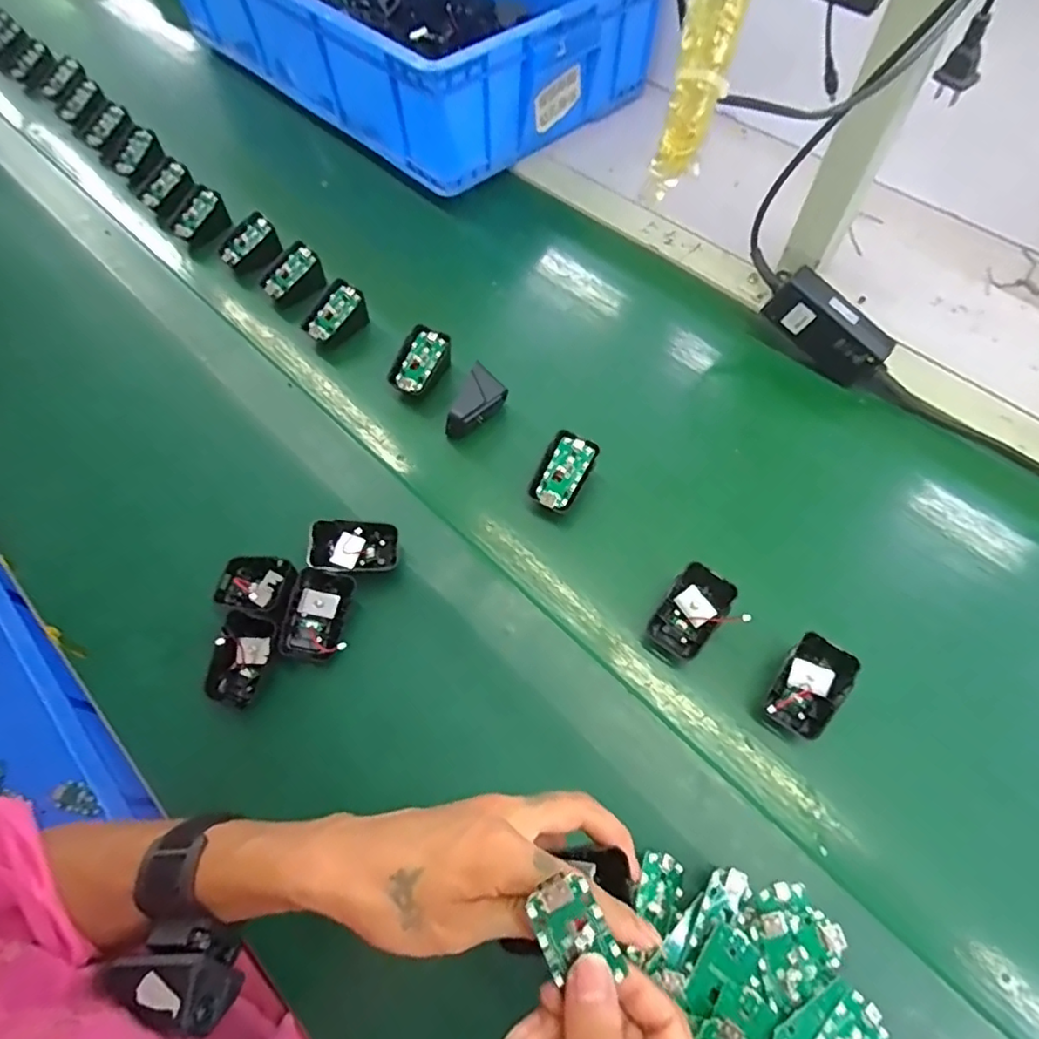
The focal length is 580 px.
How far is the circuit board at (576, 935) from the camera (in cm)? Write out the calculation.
Edge pixels: (564, 872), (619, 983)
Actual size ≈ 5.5 cm
Size in pixels = √((619 − 564)² + (983 − 872)²) = 124 px
Depth = focal length × actual size / size in pixels = 580 × 5.5 / 124 = 25.7 cm
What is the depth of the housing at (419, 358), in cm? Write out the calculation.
Edge pixels: (438, 331), (404, 397)
Actual size ≈ 7.3 cm
Size in pixels = √((438 − 404)² + (397 − 331)²) = 74 px
Depth = focal length × actual size / size in pixels = 580 × 7.3 / 74 = 57.2 cm
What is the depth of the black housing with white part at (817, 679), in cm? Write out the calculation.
Edge pixels: (836, 646), (786, 730)
Actual size ≈ 7.1 cm
Size in pixels = √((836 − 786)² + (730 − 646)²) = 98 px
Depth = focal length × actual size / size in pixels = 580 × 7.1 / 98 = 42.0 cm
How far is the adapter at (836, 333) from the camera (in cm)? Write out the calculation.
Edge pixels: (779, 288), (874, 372)
Actual size ≈ 12.1 cm
Size in pixels = √((874 − 779)² + (372 − 288)²) = 127 px
Depth = focal length × actual size / size in pixels = 580 × 12.1 / 127 = 55.3 cm
